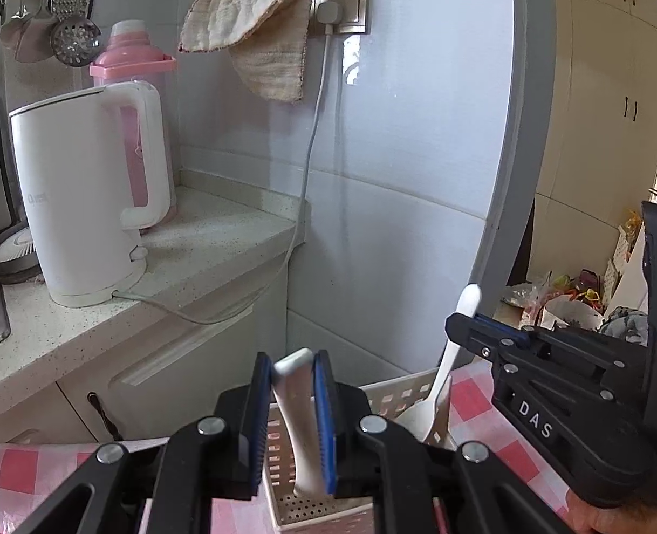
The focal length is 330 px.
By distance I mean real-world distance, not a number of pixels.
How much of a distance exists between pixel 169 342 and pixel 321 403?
0.43 m

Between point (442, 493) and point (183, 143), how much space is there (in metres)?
0.80

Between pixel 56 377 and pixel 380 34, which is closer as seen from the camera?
pixel 56 377

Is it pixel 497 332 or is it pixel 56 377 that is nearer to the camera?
pixel 497 332

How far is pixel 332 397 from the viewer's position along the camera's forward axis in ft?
0.30

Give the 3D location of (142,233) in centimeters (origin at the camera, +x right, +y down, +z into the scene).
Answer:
(-30.5, -5.8, 48.8)

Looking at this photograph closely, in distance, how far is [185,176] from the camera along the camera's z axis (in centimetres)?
71.3

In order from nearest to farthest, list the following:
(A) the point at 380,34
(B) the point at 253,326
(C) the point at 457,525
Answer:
(C) the point at 457,525 → (A) the point at 380,34 → (B) the point at 253,326

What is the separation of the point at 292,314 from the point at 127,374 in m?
0.37

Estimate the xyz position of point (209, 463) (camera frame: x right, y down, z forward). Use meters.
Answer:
(-0.027, 0.046, 0.065)

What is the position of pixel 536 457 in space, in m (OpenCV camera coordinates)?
(0.265, 0.227, 0.301)

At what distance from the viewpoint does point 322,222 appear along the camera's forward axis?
0.55 meters

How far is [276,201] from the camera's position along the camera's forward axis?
1.897ft

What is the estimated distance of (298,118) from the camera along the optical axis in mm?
496

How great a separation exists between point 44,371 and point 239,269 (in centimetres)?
30.4

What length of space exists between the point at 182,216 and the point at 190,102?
0.28 meters

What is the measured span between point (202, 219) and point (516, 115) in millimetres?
580

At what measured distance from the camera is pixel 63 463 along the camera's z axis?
0.740ft

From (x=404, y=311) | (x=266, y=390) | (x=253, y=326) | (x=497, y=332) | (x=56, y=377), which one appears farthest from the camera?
(x=253, y=326)

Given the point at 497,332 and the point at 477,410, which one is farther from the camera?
the point at 477,410

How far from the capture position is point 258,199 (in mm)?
602

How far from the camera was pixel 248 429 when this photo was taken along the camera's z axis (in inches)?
3.02

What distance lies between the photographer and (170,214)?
0.55 metres
